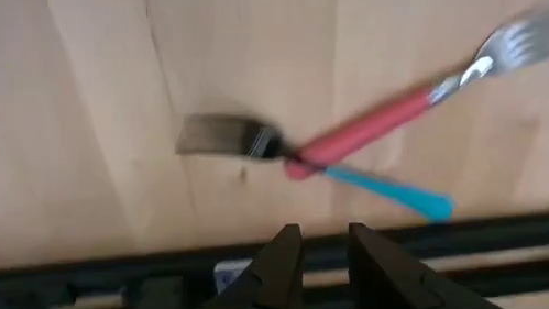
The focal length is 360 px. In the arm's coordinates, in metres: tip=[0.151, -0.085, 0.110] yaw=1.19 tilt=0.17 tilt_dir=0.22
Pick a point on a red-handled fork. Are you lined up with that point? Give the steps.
Red-handled fork: at (376, 128)
Where the gripper would land: (284, 119)
Error right in the image ≈ 0.056 m
Error up in the image ≈ -0.006 m
Image right, in the arm's axes = (cos(yaw), sin(yaw)) = (cos(1.19), sin(1.19)) = (0.372, 0.928)
Image up, in the arm's axes = (-sin(yaw), cos(yaw)) = (-0.928, 0.372)
Move = error right * image right + error up * image up = 0.056 * (0.372, 0.928) + (-0.006) * (-0.928, 0.372) = (0.026, 0.050) m
New position = tip + move = (0.151, -0.085) + (0.026, 0.050) = (0.177, -0.035) m
Distance to move = sqrt(0.026^2 + 0.050^2) = 0.056 m
Lined up (within 0.02 m)? 0.056 >= 0.02, so no
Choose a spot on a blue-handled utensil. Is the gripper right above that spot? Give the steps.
Blue-handled utensil: at (386, 189)
Where the gripper would land: (284, 119)
Error right in the image ≈ 0.071 m
Error up in the image ≈ -0.054 m
Image right, in the arm's axes = (cos(yaw), sin(yaw)) = (cos(1.19), sin(1.19)) = (0.372, 0.928)
Image up, in the arm's axes = (-sin(yaw), cos(yaw)) = (-0.928, 0.372)
Move = error right * image right + error up * image up = 0.071 * (0.372, 0.928) + (-0.054) * (-0.928, 0.372) = (0.077, 0.046) m
New position = tip + move = (0.151, -0.085) + (0.077, 0.046) = (0.228, -0.039) m
Distance to move = sqrt(0.077^2 + 0.046^2) = 0.090 m
Lined up (within 0.02 m)? 0.090 >= 0.02, so no
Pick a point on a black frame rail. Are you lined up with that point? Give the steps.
Black frame rail: at (485, 227)
Where the gripper would land: (284, 119)
Error right in the image ≈ 0.153 m
Error up in the image ≈ -0.089 m
Image right, in the arm's axes = (cos(yaw), sin(yaw)) = (cos(1.19), sin(1.19)) = (0.372, 0.928)
Image up, in the arm's axes = (-sin(yaw), cos(yaw)) = (-0.928, 0.372)
Move = error right * image right + error up * image up = 0.153 * (0.372, 0.928) + (-0.089) * (-0.928, 0.372) = (0.140, 0.109) m
New position = tip + move = (0.151, -0.085) + (0.140, 0.109) = (0.291, 0.024) m
Distance to move = sqrt(0.140^2 + 0.109^2) = 0.177 m
Lined up (within 0.02 m)? 0.177 >= 0.02, so no
